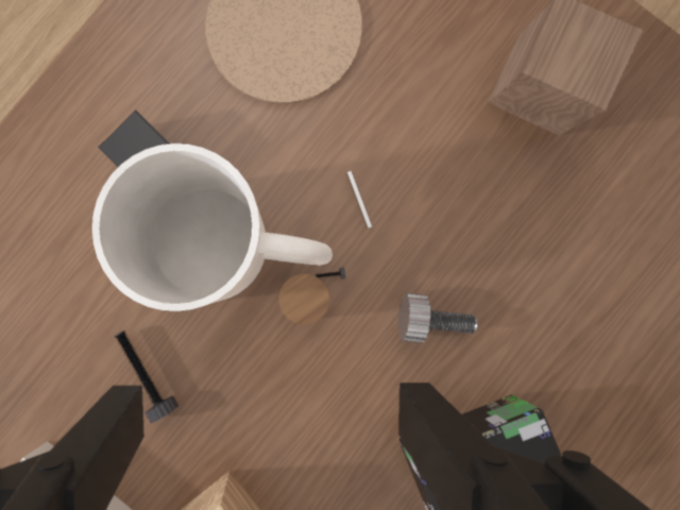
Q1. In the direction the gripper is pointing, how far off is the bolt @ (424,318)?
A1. 149 mm.

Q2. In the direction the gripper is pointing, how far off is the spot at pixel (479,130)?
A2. 194 mm.

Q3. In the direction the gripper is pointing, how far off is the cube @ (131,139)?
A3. 168 mm.

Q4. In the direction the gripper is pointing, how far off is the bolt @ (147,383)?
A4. 163 mm.

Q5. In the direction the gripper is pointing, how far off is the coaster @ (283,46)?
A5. 203 mm.

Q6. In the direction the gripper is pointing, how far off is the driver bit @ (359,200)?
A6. 186 mm.

